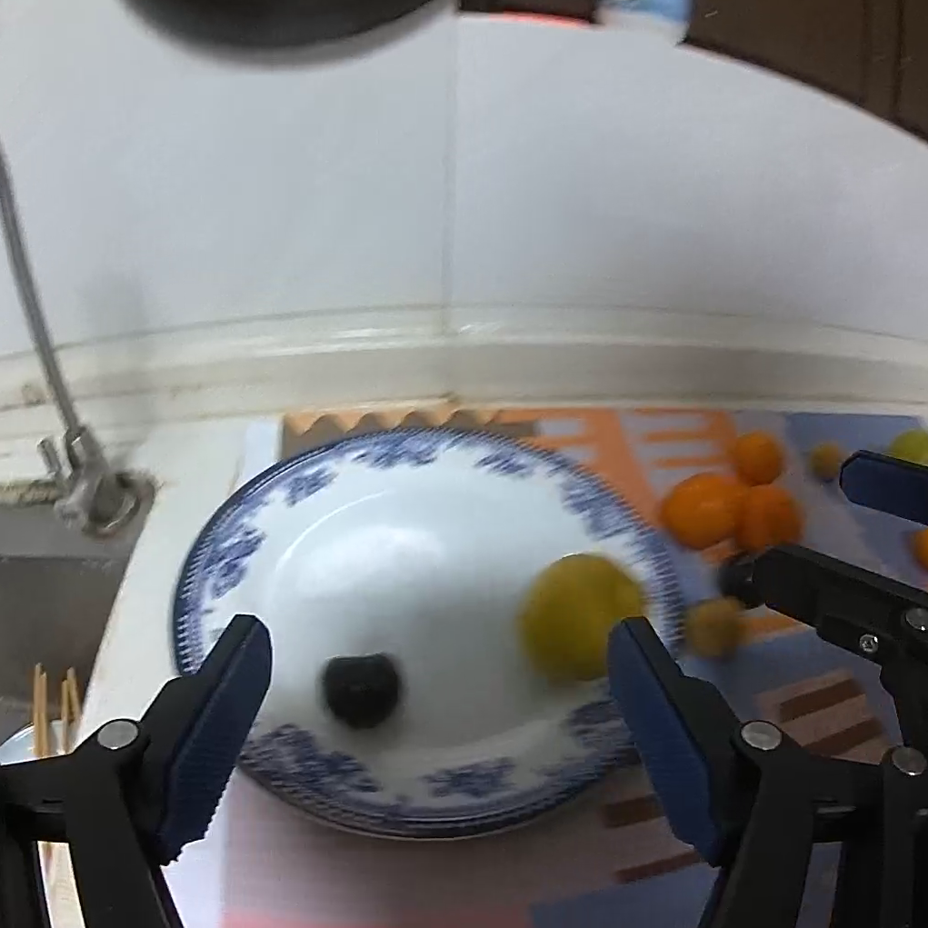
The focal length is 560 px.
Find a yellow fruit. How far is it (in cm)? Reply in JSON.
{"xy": [569, 613], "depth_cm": 18.2}
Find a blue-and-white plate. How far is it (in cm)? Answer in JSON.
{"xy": [402, 543], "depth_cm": 26.1}
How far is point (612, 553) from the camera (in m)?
0.250
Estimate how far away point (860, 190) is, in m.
0.288
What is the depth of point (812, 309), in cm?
35.5
